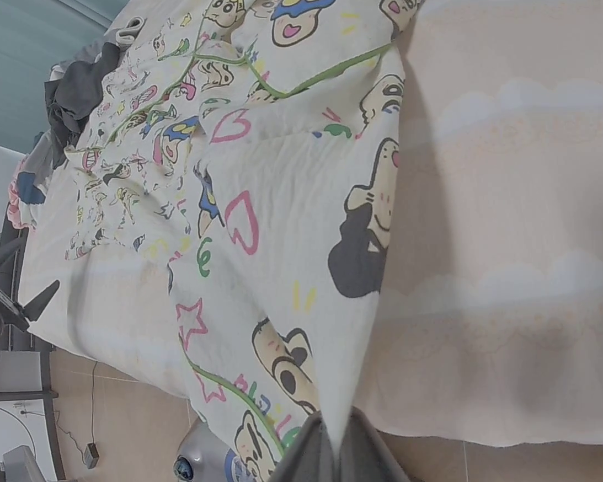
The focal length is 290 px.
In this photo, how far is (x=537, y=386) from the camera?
81 mm

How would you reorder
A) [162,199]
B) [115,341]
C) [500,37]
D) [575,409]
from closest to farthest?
[575,409], [500,37], [162,199], [115,341]

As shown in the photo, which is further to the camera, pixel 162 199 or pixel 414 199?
pixel 162 199

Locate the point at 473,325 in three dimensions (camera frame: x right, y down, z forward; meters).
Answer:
(0.069, 0.034, 0.100)

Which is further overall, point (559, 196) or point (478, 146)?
point (478, 146)

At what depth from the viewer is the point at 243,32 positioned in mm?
208

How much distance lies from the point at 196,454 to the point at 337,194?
1.689 feet

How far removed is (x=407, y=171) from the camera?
126 mm

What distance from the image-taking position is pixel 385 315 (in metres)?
0.123

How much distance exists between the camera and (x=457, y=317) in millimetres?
104

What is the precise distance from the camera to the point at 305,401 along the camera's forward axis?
92mm

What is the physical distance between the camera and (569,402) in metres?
0.072

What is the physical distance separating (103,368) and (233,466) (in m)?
1.309

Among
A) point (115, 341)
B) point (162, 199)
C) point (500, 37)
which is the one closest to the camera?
point (500, 37)

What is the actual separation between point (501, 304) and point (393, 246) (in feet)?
0.174

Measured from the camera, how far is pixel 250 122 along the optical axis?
4.56 inches

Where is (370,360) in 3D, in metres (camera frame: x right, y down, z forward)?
(0.032, 0.056, 0.123)

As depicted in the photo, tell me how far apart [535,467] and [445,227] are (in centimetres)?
59.9

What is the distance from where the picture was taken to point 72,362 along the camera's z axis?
4.937 feet

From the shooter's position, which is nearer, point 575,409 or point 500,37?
point 575,409

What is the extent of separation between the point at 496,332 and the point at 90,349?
0.455m

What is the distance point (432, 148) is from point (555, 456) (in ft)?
2.040

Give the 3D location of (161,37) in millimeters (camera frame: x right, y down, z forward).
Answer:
(-204, -291, 342)
